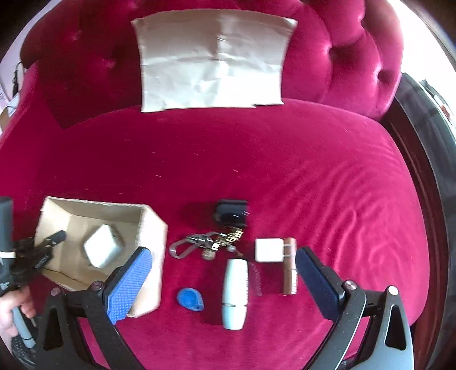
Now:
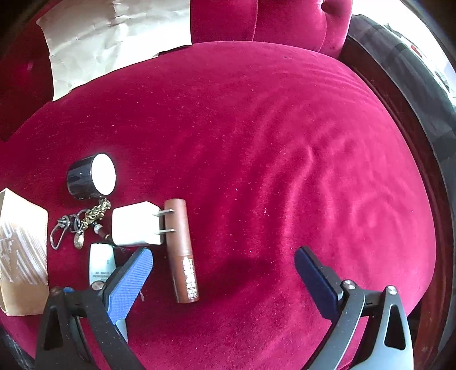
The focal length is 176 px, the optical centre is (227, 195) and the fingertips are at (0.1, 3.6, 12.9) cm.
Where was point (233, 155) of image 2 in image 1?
[317, 214]
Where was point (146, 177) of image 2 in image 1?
[268, 219]
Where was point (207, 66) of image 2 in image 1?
[299, 135]
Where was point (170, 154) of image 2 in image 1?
[283, 206]
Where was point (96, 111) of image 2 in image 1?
[213, 149]
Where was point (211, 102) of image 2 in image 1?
[305, 173]
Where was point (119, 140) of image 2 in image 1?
[245, 186]
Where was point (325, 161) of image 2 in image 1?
[362, 221]
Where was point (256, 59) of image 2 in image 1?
[329, 132]
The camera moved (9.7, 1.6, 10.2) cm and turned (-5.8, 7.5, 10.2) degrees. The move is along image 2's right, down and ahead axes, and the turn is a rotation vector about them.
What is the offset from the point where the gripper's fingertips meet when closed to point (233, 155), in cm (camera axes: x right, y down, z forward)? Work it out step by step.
Match in image 1: (317, 214)
Lens distortion: too large to triangulate
Estimated depth: about 14.8 cm
Right of the camera = (x - centre x) * depth / focal length = (233 - 227) * 14.8 / 176 = 0.5 cm
Down from the camera = (y - centre y) * depth / focal length = (155 - 195) * 14.8 / 176 = -3.4 cm
Offset = (right, down, depth) - fingertips = (0.5, -3.4, 14.8) - (0.1, 3.6, 12.9) = (0.4, -7.0, 1.9) cm
Would the fingertips close on that exact spot? no
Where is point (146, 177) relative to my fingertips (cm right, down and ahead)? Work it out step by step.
Match in image 1: (268, 219)
Lens distortion: too large to triangulate
Estimated depth: about 13.7 cm
Right of the camera: about -6.9 cm
Down from the camera: about -1.6 cm
Offset = (right, down, depth) - fingertips = (-6.9, -1.6, 13.7) - (0.1, 3.6, 12.9) = (-7.0, -5.2, 0.8) cm
Would the fingertips close on that exact spot? no
